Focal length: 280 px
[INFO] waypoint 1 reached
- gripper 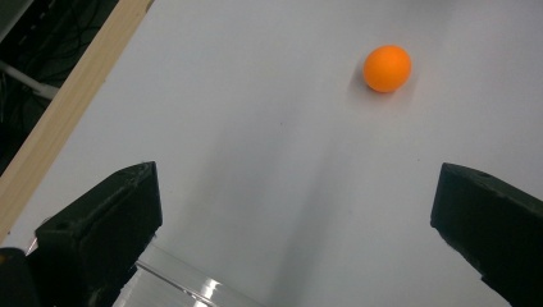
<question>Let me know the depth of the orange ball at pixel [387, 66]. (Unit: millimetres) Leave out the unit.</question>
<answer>233</answer>
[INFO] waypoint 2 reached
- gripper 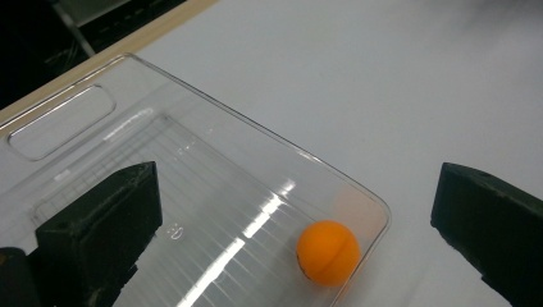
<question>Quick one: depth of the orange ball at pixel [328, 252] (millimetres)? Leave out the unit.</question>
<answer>162</answer>
